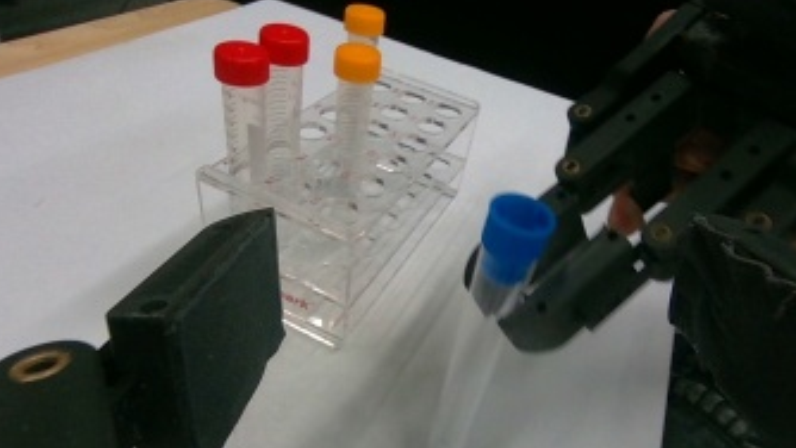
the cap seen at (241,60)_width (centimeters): 1.9
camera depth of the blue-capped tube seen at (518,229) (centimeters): 12.3
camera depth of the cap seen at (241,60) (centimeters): 19.5
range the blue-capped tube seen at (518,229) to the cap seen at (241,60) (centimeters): 13.3
